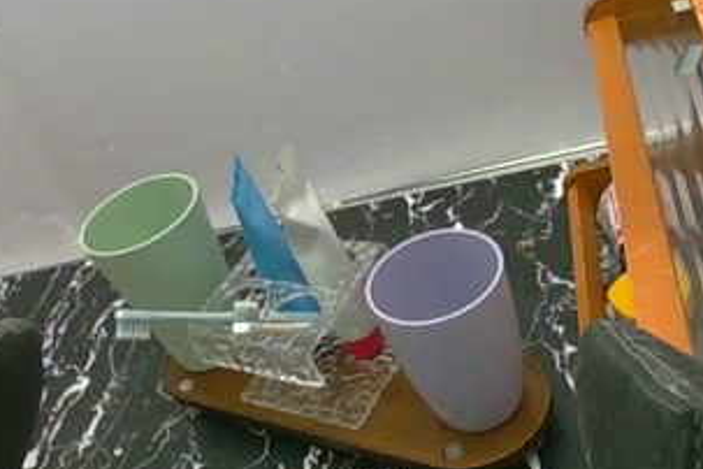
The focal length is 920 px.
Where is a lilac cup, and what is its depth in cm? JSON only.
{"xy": [451, 328], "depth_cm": 47.6}
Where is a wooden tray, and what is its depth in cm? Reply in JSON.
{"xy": [404, 433], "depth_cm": 56.2}
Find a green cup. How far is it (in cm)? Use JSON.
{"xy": [140, 249], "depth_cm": 58.6}
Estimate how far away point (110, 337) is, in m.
0.790
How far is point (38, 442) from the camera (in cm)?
71.2
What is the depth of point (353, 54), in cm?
78.3
